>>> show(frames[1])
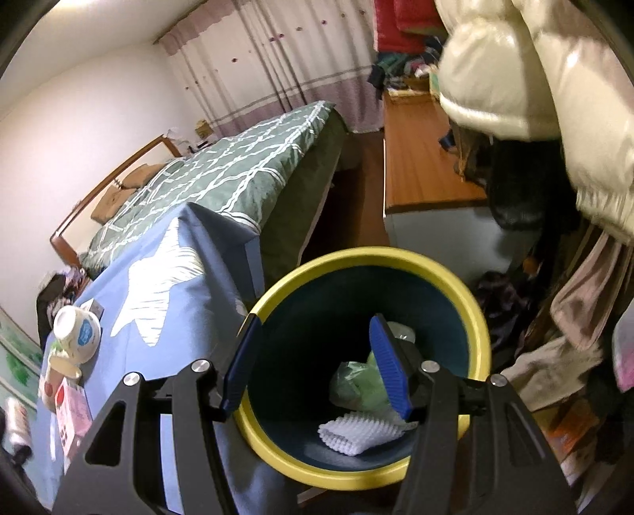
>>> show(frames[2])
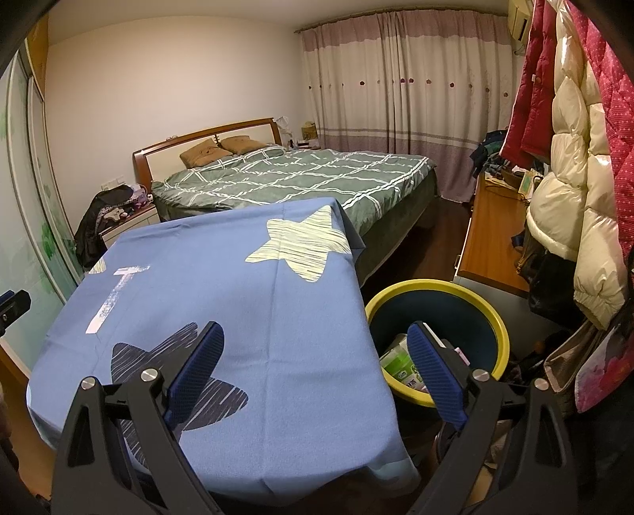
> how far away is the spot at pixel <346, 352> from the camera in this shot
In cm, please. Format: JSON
{"value_cm": 24.5}
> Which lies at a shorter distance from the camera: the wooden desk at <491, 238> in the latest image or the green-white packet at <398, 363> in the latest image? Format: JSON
{"value": "green-white packet"}
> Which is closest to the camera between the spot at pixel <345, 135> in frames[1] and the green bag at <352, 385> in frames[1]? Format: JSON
{"value": "green bag at <352, 385> in frames[1]"}
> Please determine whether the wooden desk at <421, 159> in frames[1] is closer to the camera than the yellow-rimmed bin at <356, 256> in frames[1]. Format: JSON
{"value": false}
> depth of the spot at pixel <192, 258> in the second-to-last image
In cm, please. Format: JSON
{"value_cm": 30.3}
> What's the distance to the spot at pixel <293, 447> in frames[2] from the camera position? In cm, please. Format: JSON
{"value_cm": 16.2}
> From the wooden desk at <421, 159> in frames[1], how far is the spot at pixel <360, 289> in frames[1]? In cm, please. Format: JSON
{"value_cm": 52.5}
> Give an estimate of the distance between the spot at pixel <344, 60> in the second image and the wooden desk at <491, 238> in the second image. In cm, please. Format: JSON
{"value_cm": 318.1}
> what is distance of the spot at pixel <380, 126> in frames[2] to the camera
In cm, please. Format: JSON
{"value_cm": 274.7}
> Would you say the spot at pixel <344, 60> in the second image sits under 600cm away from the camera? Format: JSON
{"value": true}
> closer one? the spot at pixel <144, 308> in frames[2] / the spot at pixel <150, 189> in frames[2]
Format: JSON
{"value": "spot at pixel <144, 308> in frames[2]"}
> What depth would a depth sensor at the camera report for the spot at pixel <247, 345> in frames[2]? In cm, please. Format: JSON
{"value_cm": 26.4}
